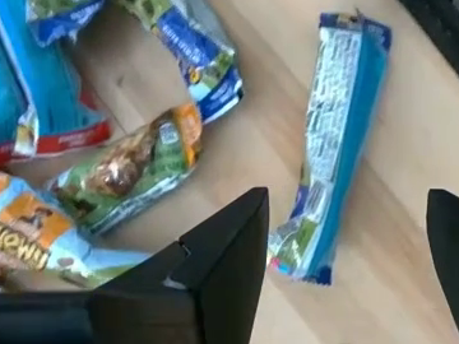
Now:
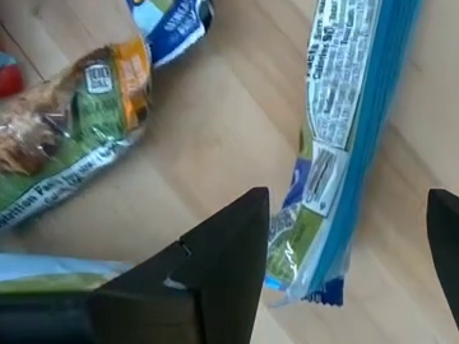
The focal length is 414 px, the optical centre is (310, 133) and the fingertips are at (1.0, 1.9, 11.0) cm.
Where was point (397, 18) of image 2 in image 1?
[364, 94]
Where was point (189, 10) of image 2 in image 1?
[228, 87]
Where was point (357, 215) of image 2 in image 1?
[340, 223]
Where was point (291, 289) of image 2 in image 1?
[295, 273]
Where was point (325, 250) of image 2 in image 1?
[318, 247]
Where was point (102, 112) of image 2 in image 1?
[171, 156]
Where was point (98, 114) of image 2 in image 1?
[169, 156]
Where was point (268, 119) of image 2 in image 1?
[279, 157]
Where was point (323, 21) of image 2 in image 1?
[316, 95]
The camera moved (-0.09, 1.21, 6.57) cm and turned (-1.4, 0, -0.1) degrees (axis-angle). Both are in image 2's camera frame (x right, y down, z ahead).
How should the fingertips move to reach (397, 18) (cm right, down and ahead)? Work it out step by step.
In image 1: (364, 94)
Lens distortion: small
Corrected for the turn = (364, 94) rotated by (1.4, 0, 0.1) degrees = (364, 84)
Disparity in y = 84 - 18 = 66 px
Pixels from centre = 84 - 133 = -49 px
Depth = (focal length * move down - pixels from centre * move ahead) / disparity = (414 * 1.21 - (-49) * 6.57) / 66 = (500.94 - (-321.93)) / 66 = 822.87 / 66 = 12.5 cm
Right of the camera = (x - centre x) * depth / focal length = (397 - 310) * 12.5 / 414 = 2.6 cm
Down from the camera = (y - centre y) * depth / focal length = (18 - 133) * 12.5 / 414 = -3.5 cm
From the fingertips = (right, down, depth) - fingertips = (2.6, -3.5, 12.5) - (1.0, 1.9, 11.0) = (1.6, -5.4, 1.5) cm
Between the fingers? no
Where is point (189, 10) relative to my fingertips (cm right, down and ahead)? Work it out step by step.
In image 1: (228, 87)
Lens distortion: small
Corrected for the turn = (228, 87) rotated by (1.4, 0, 0.1) degrees = (228, 77)
Disparity in y = 77 - 10 = 67 px
Pixels from centre = 77 - 133 = -56 px
Depth = (focal length * move down - pixels from centre * move ahead) / disparity = (414 * 1.21 - (-56) * 6.57) / 67 = (500.94 - (-367.92)) / 67 = 868.86 / 67 = 13.0 cm
Right of the camera = (x - centre x) * depth / focal length = (189 - 310) * 13.0 / 414 = -3.8 cm
Down from the camera = (y - centre y) * depth / focal length = (10 - 133) * 13.0 / 414 = -3.9 cm
From the fingertips = (right, down, depth) - fingertips = (-3.8, -3.9, 13.0) - (1.0, 1.9, 11.0) = (-4.8, -5.8, 2.0) cm
Between the fingers? no
